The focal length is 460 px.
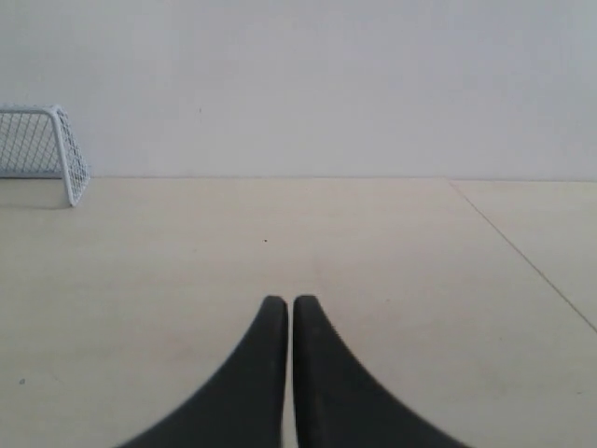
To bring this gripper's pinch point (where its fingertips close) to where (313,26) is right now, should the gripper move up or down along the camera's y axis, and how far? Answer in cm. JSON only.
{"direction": "up", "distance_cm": 25.6}

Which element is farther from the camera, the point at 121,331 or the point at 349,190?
the point at 349,190

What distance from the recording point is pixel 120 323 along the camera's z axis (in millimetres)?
406

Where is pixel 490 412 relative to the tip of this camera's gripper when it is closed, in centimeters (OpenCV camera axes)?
(14.7, 12.5, 23.2)

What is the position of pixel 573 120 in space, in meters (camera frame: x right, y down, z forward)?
(0.413, -0.126, 0.695)

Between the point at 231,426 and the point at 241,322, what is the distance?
1.197 ft

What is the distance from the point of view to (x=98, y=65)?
1.891 ft

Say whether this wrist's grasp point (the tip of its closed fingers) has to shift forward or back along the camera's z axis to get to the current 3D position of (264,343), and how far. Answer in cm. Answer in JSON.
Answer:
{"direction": "back", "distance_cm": 3.0}

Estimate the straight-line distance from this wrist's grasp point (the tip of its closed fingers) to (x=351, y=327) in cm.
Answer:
31.5

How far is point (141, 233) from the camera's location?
0.532 m

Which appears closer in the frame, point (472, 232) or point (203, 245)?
point (203, 245)

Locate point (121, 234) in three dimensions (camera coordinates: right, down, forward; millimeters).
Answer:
(-201, 34, 529)

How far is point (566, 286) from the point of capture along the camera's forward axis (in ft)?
1.644

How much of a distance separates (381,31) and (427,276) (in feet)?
1.040

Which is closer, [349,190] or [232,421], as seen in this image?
[232,421]

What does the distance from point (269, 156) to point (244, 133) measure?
5.0 centimetres

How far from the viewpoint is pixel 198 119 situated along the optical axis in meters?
0.625

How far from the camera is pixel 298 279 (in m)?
0.477

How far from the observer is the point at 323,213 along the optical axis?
606mm

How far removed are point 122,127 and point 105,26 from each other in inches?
5.02

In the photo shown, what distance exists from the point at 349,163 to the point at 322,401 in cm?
62.9

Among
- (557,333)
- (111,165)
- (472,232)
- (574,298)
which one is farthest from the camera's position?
(111,165)

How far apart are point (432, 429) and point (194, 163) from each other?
62.5cm

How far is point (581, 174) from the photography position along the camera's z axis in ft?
2.456

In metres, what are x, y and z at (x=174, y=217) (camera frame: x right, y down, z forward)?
(-0.151, 0.016, 0.568)

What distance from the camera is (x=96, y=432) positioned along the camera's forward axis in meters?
0.316

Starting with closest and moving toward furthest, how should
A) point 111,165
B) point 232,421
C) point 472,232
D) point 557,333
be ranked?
point 232,421 → point 557,333 → point 472,232 → point 111,165
